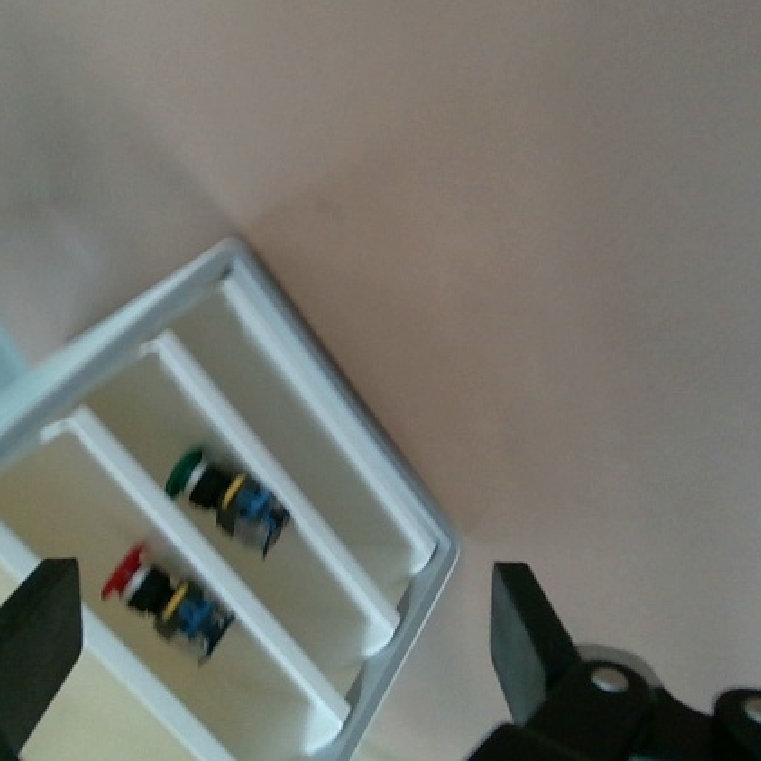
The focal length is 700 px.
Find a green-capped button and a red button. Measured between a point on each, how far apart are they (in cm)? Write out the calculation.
Green-capped button: at (226, 502), depth ≈ 43.4 cm
Red button: at (165, 601), depth ≈ 41.6 cm
Gap in the image plane ≈ 6.5 cm
Depth gap = 43.4 − 41.6 = 1.8 cm
Distance = √(gap in the image plane² + depth gap²) = √(6.5² + 1.8²) = 6.7 cm
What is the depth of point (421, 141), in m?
0.340
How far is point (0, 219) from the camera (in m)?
0.624
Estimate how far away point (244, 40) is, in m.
0.363
